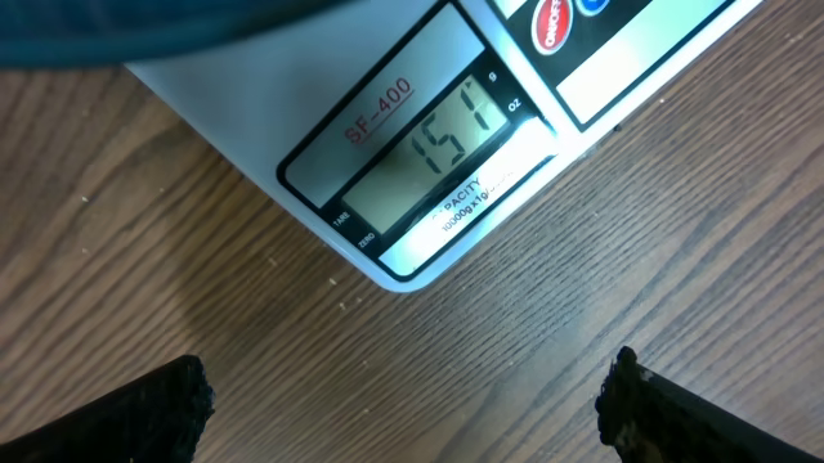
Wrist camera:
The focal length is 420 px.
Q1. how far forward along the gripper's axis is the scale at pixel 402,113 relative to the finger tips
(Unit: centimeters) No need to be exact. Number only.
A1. 5

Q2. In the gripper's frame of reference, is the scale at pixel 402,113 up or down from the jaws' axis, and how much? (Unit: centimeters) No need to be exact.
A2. up by 5

